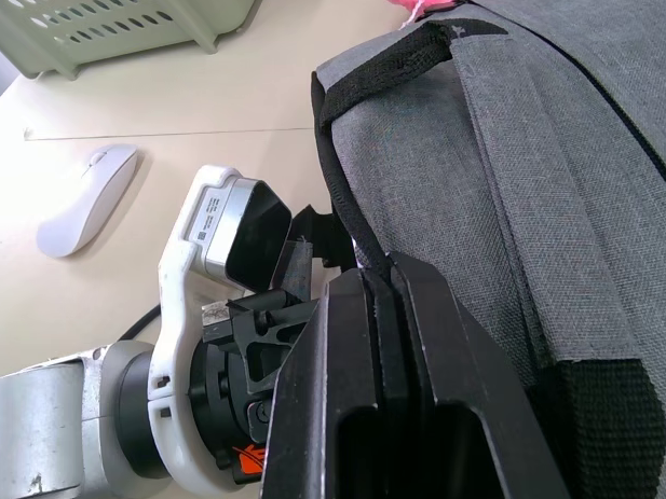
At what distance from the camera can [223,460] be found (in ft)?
0.451

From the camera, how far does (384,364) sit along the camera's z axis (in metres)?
0.064

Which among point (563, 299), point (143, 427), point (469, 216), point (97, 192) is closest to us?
point (563, 299)

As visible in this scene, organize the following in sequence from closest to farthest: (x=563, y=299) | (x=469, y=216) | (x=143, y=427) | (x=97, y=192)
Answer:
(x=563, y=299), (x=469, y=216), (x=143, y=427), (x=97, y=192)

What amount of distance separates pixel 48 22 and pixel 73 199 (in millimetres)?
238

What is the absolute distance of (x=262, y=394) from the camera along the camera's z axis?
0.127 metres

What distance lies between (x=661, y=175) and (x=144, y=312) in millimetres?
262

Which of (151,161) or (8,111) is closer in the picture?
(151,161)

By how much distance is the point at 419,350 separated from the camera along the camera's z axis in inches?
2.51

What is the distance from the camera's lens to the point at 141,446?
0.135 metres

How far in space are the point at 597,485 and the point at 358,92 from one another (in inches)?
4.80

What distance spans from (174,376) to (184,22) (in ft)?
1.218

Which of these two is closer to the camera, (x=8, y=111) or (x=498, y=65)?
(x=498, y=65)

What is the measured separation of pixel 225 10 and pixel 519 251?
40.1 cm

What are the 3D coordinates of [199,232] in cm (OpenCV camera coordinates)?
(-4.8, -0.6, 15.3)

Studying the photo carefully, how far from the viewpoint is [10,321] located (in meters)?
0.304

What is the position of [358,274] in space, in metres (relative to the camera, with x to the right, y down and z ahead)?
(0.005, 0.005, 0.087)

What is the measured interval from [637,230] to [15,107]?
63.6 centimetres

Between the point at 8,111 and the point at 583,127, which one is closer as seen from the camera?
the point at 583,127

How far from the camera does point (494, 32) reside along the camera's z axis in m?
0.124

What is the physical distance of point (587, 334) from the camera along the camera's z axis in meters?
0.080

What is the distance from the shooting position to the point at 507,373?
6.2 centimetres

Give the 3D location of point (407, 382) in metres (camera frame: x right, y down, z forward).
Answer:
(0.011, 0.020, 0.063)
